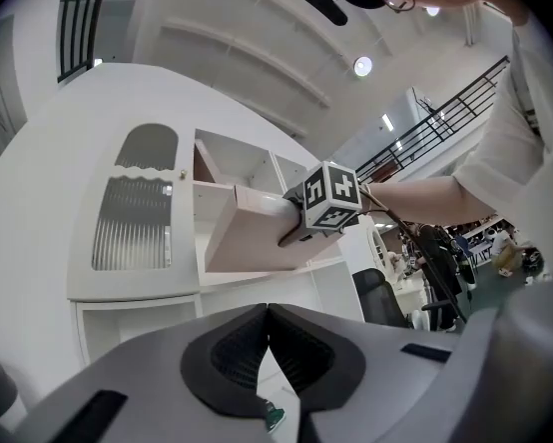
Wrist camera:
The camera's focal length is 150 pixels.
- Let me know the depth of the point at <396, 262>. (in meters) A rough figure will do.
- 1.7 meters.
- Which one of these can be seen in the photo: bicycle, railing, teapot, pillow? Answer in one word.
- Railing
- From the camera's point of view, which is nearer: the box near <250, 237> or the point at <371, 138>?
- The box near <250, 237>.
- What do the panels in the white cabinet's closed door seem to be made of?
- Ribbed, see-through glass or plastic
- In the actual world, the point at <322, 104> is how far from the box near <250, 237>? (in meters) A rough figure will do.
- 5.6 meters.
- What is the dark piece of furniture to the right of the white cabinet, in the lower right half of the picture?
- A black office chair
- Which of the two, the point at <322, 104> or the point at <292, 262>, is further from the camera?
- The point at <322, 104>.
